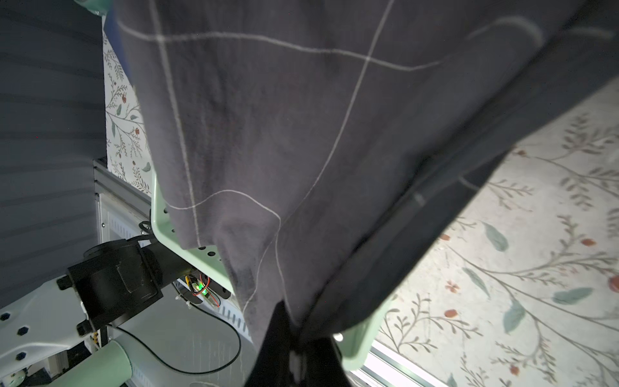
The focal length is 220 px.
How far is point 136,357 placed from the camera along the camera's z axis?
533 millimetres

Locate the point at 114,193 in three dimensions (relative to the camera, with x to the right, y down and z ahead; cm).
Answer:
(-38.6, 0.6, 44.7)

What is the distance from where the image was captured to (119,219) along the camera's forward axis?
455 mm

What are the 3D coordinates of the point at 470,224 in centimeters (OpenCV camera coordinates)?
(14.7, 2.8, 18.8)

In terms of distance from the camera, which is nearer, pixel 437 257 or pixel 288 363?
pixel 288 363

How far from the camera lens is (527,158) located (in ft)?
0.540

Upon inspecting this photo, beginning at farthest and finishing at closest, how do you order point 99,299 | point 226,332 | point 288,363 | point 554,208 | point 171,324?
point 171,324 > point 226,332 > point 99,299 > point 554,208 > point 288,363

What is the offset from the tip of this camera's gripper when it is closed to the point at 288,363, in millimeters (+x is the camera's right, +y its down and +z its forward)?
(-4, -3, -32)

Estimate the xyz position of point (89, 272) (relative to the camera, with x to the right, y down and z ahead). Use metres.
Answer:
(-0.234, 0.085, 0.240)

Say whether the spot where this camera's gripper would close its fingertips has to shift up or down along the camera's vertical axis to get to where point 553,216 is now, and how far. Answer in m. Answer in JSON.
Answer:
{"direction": "up", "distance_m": 0.032}

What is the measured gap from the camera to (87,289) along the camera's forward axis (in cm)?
23.4

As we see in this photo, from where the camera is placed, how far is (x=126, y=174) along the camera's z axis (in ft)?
1.360

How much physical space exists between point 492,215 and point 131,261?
0.387 meters

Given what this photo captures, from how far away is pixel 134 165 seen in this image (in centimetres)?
39.7

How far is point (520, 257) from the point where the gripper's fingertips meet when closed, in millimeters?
196

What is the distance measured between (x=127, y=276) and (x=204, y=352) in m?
0.226

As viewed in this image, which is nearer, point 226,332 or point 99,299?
point 99,299

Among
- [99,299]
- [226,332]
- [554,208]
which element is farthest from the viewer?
[226,332]

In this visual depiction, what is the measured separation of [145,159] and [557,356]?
21.65 inches

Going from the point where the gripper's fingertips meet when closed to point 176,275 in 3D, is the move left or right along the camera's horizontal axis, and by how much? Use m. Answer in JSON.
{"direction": "left", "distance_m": 0.185}

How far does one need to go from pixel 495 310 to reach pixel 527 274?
39mm

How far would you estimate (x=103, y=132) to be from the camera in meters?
0.439

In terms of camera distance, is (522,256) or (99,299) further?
(99,299)

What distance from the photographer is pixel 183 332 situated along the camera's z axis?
0.417 metres

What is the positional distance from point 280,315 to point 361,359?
5.54 inches

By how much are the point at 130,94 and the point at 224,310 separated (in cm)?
37.4

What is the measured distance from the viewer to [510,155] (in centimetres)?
16.8
